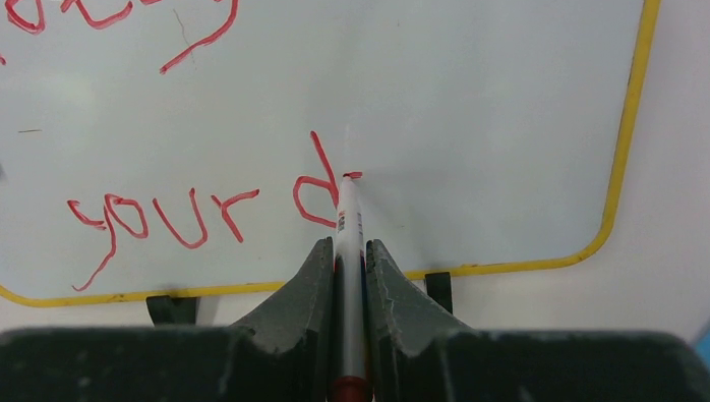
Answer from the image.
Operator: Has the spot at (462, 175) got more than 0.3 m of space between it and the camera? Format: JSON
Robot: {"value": false}
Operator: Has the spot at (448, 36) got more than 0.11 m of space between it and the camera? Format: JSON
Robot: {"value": true}
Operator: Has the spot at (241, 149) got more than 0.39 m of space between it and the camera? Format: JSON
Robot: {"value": false}
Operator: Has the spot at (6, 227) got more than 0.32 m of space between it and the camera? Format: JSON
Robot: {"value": false}
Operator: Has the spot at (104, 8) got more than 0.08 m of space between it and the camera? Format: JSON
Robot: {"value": true}
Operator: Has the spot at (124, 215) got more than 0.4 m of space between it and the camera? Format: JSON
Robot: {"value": false}
